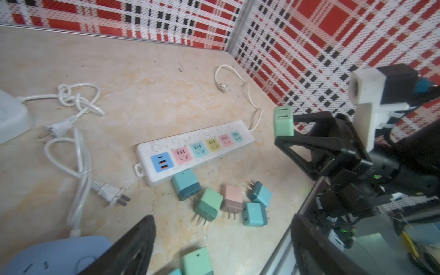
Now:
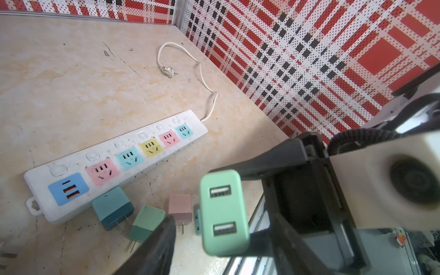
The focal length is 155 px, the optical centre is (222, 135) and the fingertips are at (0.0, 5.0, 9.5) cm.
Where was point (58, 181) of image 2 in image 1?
[156, 155]
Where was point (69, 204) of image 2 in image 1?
[162, 173]
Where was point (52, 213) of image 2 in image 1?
[153, 176]
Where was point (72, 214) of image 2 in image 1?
[163, 180]
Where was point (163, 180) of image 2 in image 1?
[219, 173]
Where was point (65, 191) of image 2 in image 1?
[160, 163]
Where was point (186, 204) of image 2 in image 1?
[238, 195]
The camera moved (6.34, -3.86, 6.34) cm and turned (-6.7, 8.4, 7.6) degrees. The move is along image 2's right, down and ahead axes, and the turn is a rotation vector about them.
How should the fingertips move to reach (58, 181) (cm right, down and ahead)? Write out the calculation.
Same point in image 1: (156, 155)
Lens distortion: small
With the camera's turn undone = (156, 155) rotated by (6.7, -8.4, -7.6) degrees = (131, 148)
Disparity in x = 131 - 58 = 73 px
Pixels from centre = 131 - 222 = -91 px
Depth = (focal length · move right - pixels from centre · move ahead) / disparity = (155 · 6.34 - (-91) · 6.34) / 73 = (982.7 - (-576.94)) / 73 = 1559.64 / 73 = 21.4 cm
Right of the camera ≈ -22.8 cm
Down from the camera ≈ 6.0 cm
Offset = (right, down, depth) - fingertips = (-22.8, 6.0, 21.4) - (0.0, 5.0, 9.5) = (-22.8, 1.0, 11.9) cm
Would the fingertips close on that exact spot? no
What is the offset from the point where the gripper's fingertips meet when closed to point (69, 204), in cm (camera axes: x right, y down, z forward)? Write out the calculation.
Same point in image 1: (162, 173)
Lens distortion: small
With the camera's turn undone = (162, 173) rotated by (6.7, -8.4, -7.6) degrees = (141, 166)
Disparity in x = 141 - 69 = 72 px
Pixels from centre = 141 - 222 = -81 px
Depth = (focal length · move right - pixels from centre · move ahead) / disparity = (155 · 6.34 - (-81) · 6.34) / 72 = (982.7 - (-513.54)) / 72 = 1496.24 / 72 = 20.8 cm
Right of the camera ≈ -20.7 cm
Down from the camera ≈ 8.7 cm
Offset = (right, down, depth) - fingertips = (-20.7, 8.7, 20.8) - (0.0, 5.0, 9.5) = (-20.7, 3.7, 11.3) cm
Would the fingertips close on that exact spot? no
